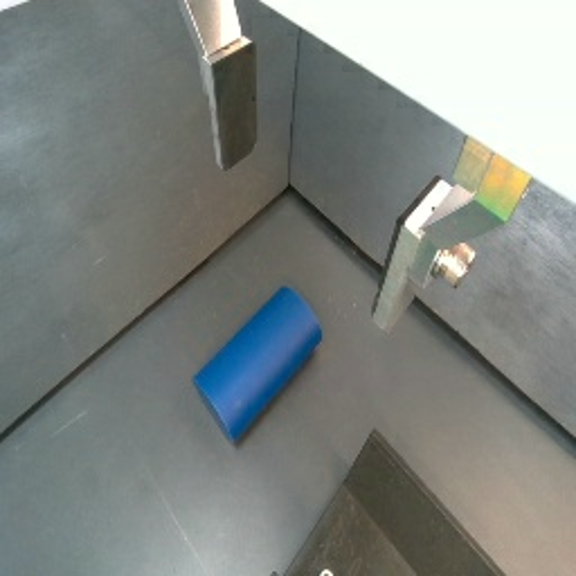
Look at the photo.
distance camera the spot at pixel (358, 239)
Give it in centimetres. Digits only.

36.6

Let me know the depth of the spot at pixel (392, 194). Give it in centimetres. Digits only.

34.9

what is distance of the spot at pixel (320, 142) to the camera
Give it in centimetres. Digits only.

39.0

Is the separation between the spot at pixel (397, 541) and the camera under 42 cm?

yes

